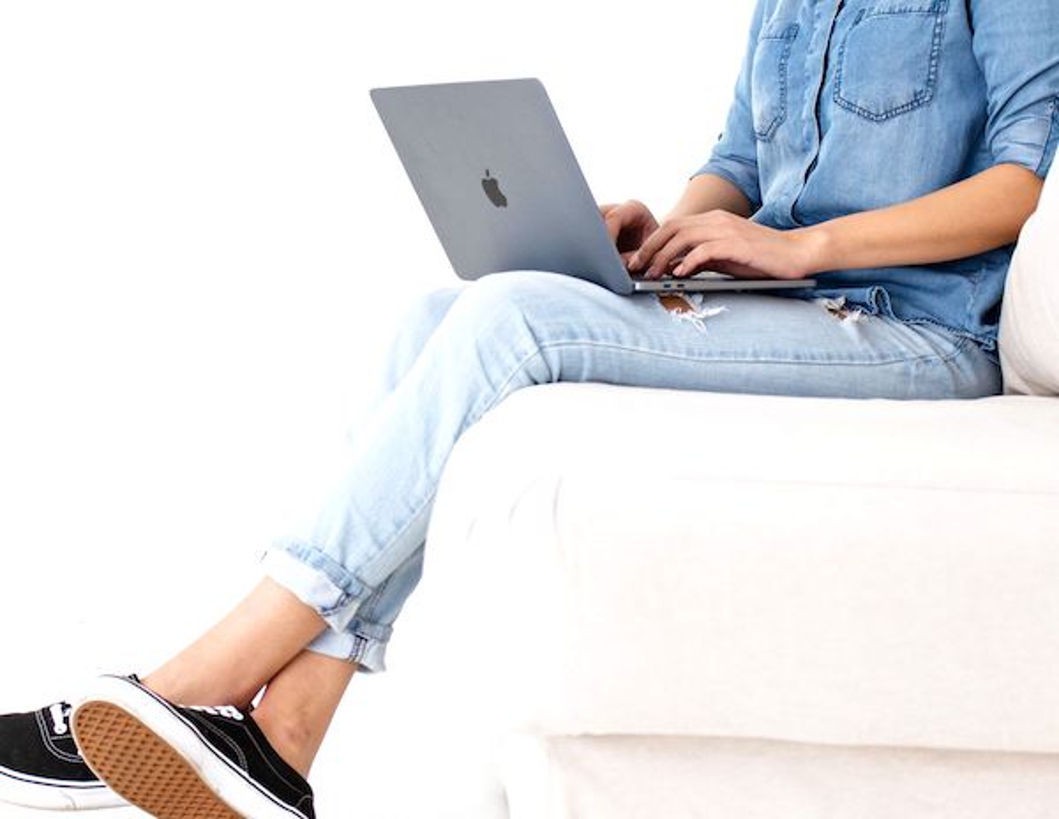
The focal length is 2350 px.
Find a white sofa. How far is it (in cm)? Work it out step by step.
Pixel: (766, 593)
Opposite edges: (438, 631), (1058, 562)
Apparent size = √((1058 − 438)² + (631 − 562)²) = 624 px
Actual size ≈ 56.4 cm
Depth = focal length × actual size / apparent size = 2350 × 56.4 / 624 = 212.4 cm
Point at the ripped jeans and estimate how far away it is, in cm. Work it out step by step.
Pixel: (565, 346)
Opposite edges: (263, 558), (973, 341)
Apparent size = √((973 − 263)² + (558 − 341)²) = 742 px
Actual size ≈ 79.0 cm
Depth = focal length × actual size / apparent size = 2350 × 79.0 / 742 = 250.2 cm
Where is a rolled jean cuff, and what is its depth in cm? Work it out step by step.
Pixel: (316, 583)
Opposite edges: (269, 549), (355, 609)
Apparent size = √((355 − 269)² + (609 − 549)²) = 105 px
Actual size ≈ 11.0 cm
Depth = focal length × actual size / apparent size = 2350 × 11.0 / 105 = 246.2 cm
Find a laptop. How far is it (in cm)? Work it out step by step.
Pixel: (512, 186)
Opposite edges: (371, 94), (812, 285)
Apparent size = √((812 − 371)² + (285 − 94)²) = 481 px
Actual size ≈ 54.6 cm
Depth = focal length × actual size / apparent size = 2350 × 54.6 / 481 = 266.8 cm
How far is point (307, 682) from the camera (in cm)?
251.8
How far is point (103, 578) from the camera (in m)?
3.730
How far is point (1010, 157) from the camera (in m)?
2.593
